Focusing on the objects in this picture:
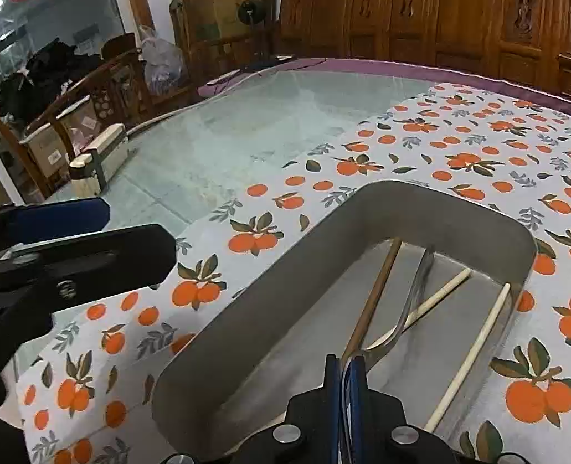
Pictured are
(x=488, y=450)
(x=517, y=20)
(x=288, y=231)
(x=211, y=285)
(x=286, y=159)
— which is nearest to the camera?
(x=488, y=450)

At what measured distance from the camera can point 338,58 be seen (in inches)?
58.50

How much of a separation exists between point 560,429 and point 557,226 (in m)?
0.186

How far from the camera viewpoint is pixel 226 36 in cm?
161.6

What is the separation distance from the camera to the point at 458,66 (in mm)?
1074

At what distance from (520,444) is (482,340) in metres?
0.068

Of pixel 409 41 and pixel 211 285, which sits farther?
pixel 409 41

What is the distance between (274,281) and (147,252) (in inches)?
4.04

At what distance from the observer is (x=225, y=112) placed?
2.217 ft

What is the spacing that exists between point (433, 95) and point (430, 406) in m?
0.529

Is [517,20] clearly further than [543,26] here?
Yes

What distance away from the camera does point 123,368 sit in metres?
0.224

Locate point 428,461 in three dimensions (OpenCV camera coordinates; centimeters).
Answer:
(3.0, 4.9, 5.7)

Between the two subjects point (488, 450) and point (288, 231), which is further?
point (288, 231)

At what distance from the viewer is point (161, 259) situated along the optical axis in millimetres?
102

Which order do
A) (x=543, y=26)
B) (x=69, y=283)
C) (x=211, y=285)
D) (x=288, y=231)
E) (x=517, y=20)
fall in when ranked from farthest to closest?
(x=517, y=20), (x=543, y=26), (x=288, y=231), (x=211, y=285), (x=69, y=283)

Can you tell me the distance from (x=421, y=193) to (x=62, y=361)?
32.7 centimetres

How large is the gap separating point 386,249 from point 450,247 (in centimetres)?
4.9

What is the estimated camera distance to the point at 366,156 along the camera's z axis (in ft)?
1.242

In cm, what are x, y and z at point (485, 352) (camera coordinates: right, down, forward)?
(11.5, 6.8, 16.4)

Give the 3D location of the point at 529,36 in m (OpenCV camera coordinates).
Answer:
(0.782, -0.729, 0.813)

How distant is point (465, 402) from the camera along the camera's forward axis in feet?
0.481

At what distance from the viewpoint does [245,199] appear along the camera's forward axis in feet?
1.178
